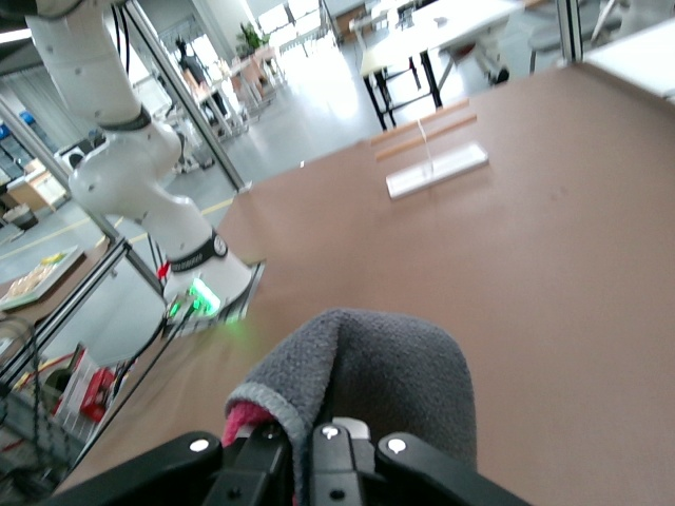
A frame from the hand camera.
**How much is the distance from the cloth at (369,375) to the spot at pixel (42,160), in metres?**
1.730 m

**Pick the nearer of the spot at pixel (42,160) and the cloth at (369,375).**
the cloth at (369,375)

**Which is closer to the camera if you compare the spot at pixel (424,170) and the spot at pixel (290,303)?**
the spot at pixel (290,303)

